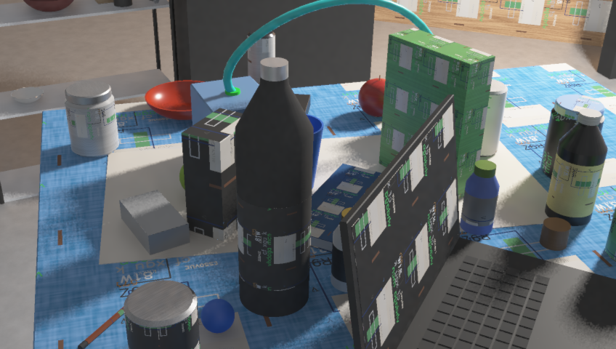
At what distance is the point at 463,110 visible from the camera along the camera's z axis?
3.538ft

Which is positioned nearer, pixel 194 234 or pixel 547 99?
pixel 194 234

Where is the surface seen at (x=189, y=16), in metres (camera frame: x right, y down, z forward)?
(-0.357, -0.477, 2.250)

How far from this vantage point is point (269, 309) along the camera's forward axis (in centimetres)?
90.1

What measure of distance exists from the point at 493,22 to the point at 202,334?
12.022 ft

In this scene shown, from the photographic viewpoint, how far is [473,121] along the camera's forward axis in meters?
1.104

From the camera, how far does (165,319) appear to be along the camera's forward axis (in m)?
0.731

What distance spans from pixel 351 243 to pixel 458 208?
36.7 cm

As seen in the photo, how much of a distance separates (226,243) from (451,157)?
331 mm

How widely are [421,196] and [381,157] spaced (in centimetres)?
37.6

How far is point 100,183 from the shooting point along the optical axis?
1.182 metres

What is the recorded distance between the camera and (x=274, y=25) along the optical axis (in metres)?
1.157

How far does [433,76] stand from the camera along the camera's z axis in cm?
110.4

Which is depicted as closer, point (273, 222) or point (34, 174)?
point (273, 222)

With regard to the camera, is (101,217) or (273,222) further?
(101,217)

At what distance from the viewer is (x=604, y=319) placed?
35.37 inches

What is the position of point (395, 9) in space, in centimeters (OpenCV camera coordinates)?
(14.6, -27.6, 124.6)
